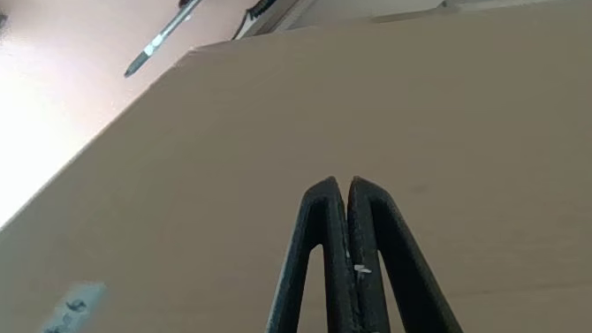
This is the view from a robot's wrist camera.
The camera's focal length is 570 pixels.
Question: If I drew a straight line from the spot at pixel (2, 104) to the spot at pixel (52, 56), how long would it be in m? Roughly is fine. Tell me briefly.
Answer: Straight line: 0.2 meters.

Question: i need the depth for the spot at pixel (87, 55)
I need it in m. Roughly is fine. Tell me briefly.
Answer: Close to 1.5 meters.

Question: does the spot at pixel (52, 56) exceed 0.7 meters in distance from the camera
(Y/N)
Answer: Y

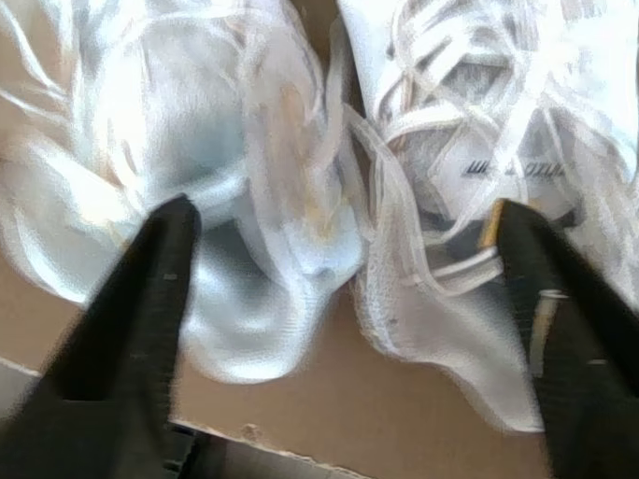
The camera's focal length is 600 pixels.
Question: does the spot at pixel (576, 52) exceed 0.3 meters in distance from the camera
(Y/N)
Answer: N

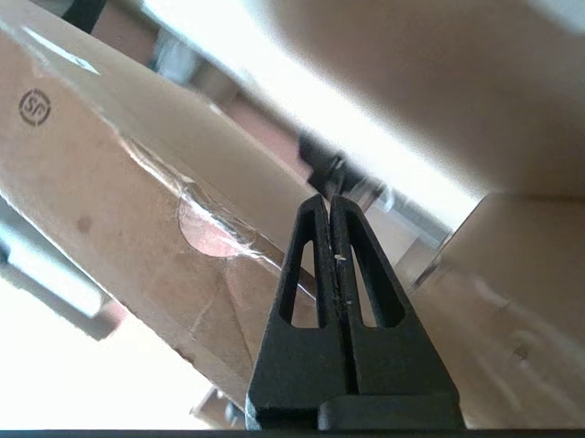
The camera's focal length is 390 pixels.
Question: does the spot at pixel (78, 399) exceed 3 meters in distance from the camera
(Y/N)
Answer: N

